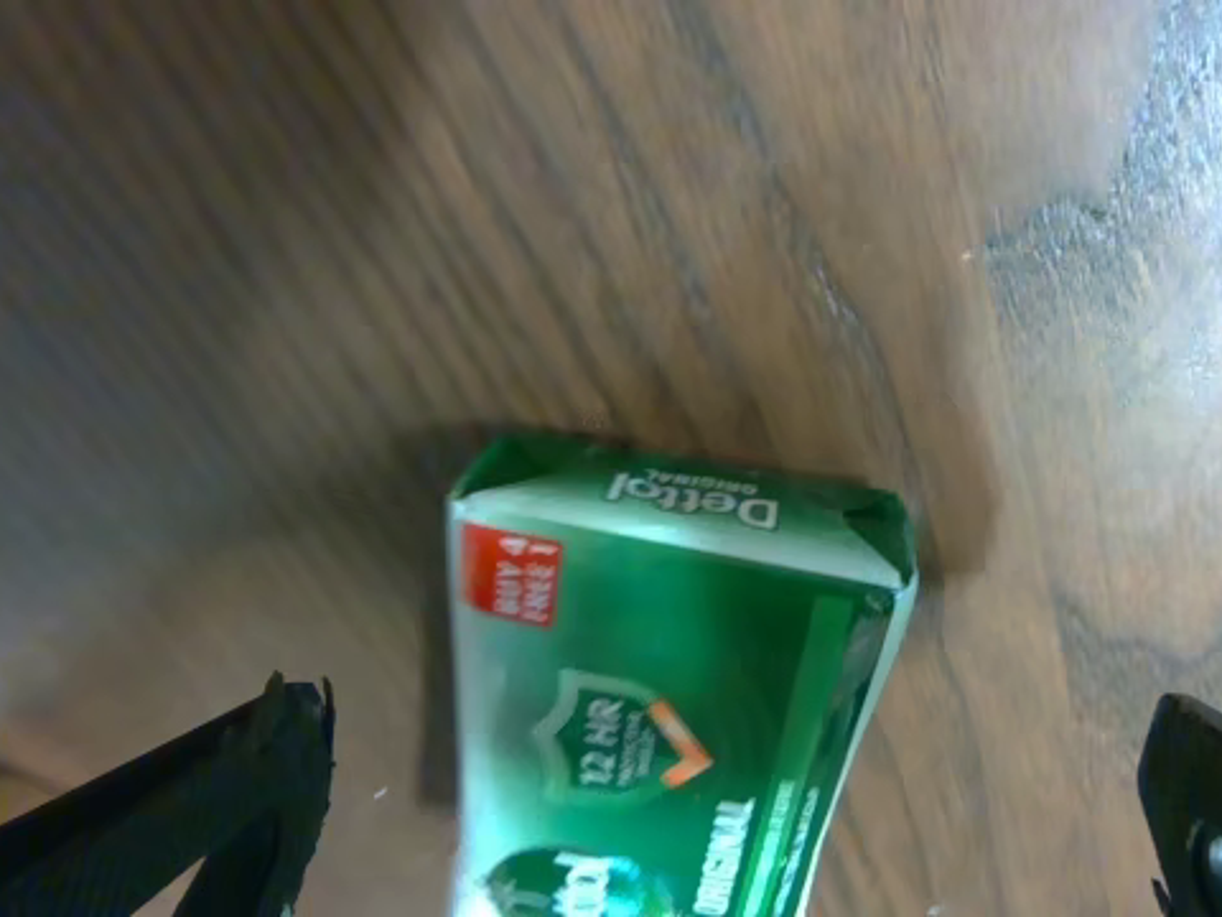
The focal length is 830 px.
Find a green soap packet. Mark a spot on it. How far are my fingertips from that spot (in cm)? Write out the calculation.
Where the fingertips would meet: pixel (731, 758), depth ≈ 9.5 cm
Green soap packet: pixel (686, 589), depth ≈ 9.5 cm
Ahead = object depth - fingertip depth = 9.5 - 9.5 = 0.0 cm
Right of the fingertips ≈ -0.5 cm
Down from the fingertips ≈ -1.9 cm
Total distance = √(ahead² + right² + down²) = √(0.0² + (-0.5)² + (-1.9)²) = 2.0 cm
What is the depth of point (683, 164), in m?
0.099
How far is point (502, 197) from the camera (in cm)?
10.3
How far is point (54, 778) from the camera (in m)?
0.162
